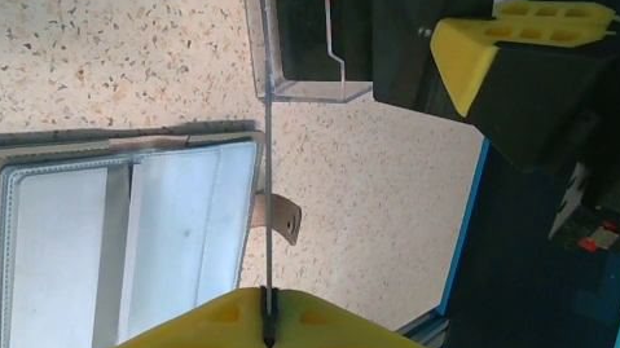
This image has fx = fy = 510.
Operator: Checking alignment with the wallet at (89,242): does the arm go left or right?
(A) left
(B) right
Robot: (A)
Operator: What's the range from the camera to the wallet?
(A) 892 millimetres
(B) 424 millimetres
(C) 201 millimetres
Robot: (C)
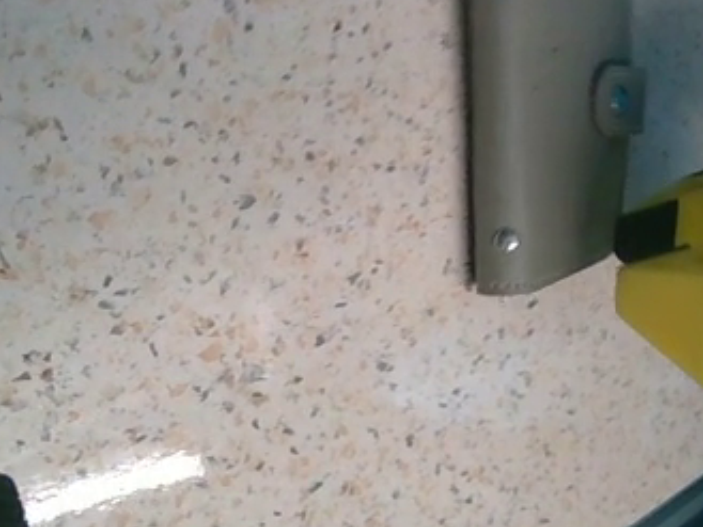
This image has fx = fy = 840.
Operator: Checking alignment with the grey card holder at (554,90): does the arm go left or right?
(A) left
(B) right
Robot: (B)
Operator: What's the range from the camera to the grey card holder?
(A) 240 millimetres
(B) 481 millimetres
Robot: (A)
